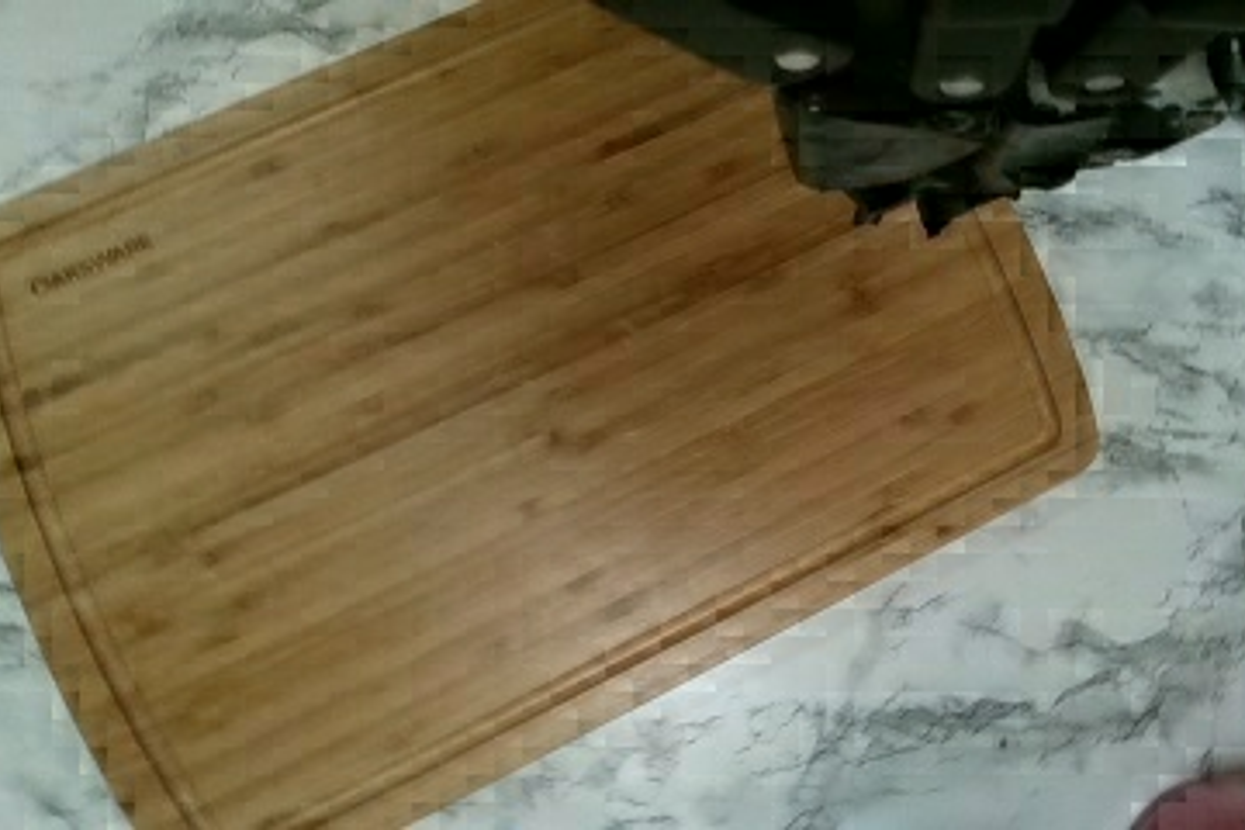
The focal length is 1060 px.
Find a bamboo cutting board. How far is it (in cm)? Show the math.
Location: (475, 406)
Endpoints: (368, 54), (643, 697)
Size in the image = √((643 - 368)² + (697 - 54)²) = 699 px
Real size ≈ 29.2 cm
Depth = focal length · real size / size in the image = 1060 · 29.2 / 699 = 44.3 cm
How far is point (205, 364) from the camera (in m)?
0.428
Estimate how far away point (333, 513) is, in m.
0.420
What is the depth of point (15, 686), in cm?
41.0
